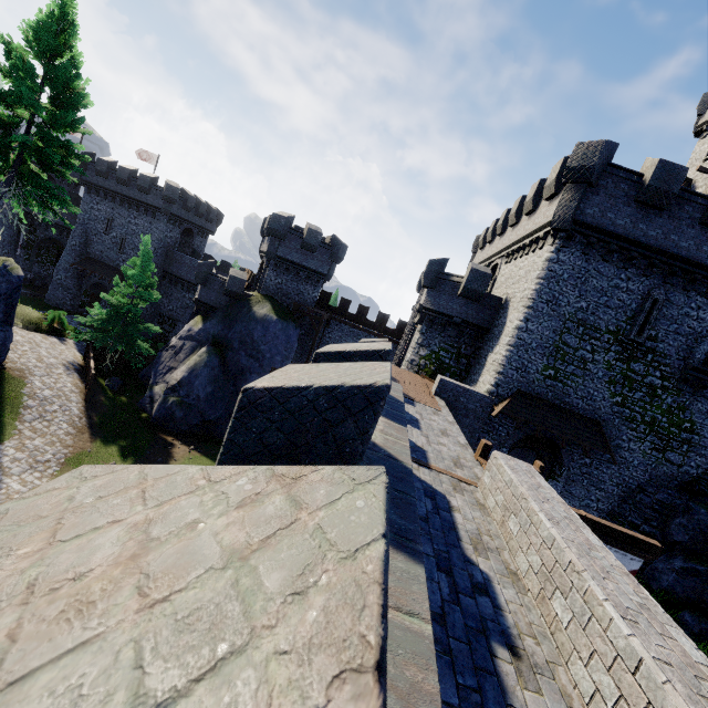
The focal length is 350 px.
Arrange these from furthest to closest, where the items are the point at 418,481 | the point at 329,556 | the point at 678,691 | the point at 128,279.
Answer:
the point at 128,279 > the point at 418,481 > the point at 678,691 > the point at 329,556

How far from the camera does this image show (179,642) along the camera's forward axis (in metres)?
0.65

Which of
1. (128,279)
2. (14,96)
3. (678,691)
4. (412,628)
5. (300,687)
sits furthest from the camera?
(128,279)

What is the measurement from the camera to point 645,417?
1773 cm

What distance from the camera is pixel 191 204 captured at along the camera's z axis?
4091 centimetres

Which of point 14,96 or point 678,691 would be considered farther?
point 14,96

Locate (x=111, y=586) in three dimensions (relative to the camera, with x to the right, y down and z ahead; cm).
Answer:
(-54, 52, 79)

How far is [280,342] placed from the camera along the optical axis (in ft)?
93.0

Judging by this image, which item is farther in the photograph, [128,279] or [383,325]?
[383,325]

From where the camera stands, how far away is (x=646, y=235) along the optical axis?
16453 mm

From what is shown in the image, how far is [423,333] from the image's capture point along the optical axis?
2488 cm

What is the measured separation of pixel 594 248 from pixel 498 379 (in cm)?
777

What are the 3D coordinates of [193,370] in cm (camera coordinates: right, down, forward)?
(-1181, 118, 2598)

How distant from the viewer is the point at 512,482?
7.14 meters

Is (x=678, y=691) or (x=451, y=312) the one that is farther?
(x=451, y=312)

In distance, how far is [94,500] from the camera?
119 centimetres

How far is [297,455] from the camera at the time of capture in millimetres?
3170

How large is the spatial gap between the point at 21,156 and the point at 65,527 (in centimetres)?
2322

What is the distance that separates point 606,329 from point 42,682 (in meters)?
21.4

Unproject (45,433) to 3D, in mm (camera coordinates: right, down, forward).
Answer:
(-16767, 4305, 19266)

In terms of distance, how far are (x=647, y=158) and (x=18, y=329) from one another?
39.9 metres

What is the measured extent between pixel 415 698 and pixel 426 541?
15.0ft

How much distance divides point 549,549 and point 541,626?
3.29 feet
